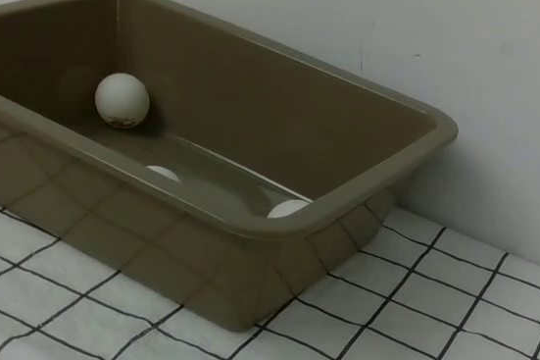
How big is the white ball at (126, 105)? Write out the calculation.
Physical size: about 4.0 cm
Edge pixels: (102, 80), (141, 120)
Apparent size = sqrt((141 - 102)^2 + (120 - 80)^2) = 56 px
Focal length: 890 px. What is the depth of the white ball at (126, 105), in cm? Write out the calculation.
Depth = focal length * physical size / apparent size = 890 * 4.0 / 56 = 63.6 cm
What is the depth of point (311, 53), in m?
0.641
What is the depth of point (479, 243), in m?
0.631
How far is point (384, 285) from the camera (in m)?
0.564
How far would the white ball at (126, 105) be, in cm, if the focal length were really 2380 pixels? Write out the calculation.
Depth = focal length * physical size / apparent size = 2380 * 4.0 / 56 = 170.0 cm
